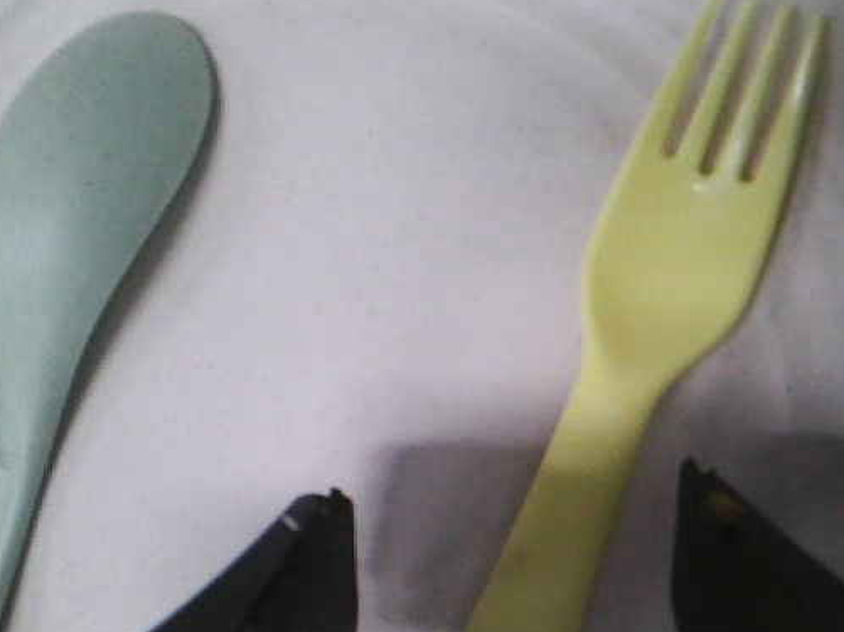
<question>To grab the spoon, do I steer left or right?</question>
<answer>left</answer>
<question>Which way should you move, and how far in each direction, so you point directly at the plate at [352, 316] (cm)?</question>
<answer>2.8 cm to the left, then 2.2 cm up</answer>
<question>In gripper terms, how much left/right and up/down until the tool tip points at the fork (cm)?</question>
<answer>2.5 cm to the right, then 4.1 cm up</answer>
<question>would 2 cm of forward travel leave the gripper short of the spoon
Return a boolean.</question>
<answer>true</answer>
